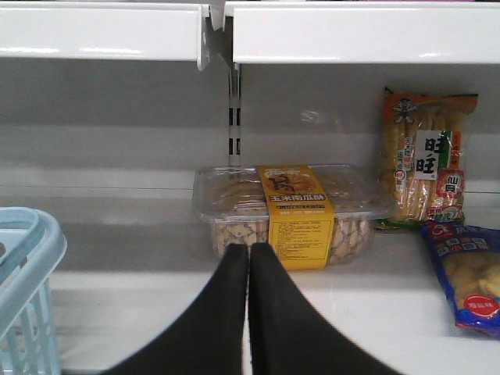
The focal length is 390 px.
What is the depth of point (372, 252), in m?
0.515
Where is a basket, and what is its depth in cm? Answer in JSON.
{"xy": [32, 237], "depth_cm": 26.8}
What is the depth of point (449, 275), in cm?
43.3
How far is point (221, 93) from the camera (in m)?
0.591
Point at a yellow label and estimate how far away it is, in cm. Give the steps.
Location: (301, 208)
Edges: (269, 220), (333, 210)
Span in the image = √((333 − 269)² + (220 − 210)²) = 65 px
Physical span ≈ 7.2 cm
Distance from the camera = focal length × physical span ÷ span in the image = 390 × 7.2 ÷ 65 = 43.2 cm
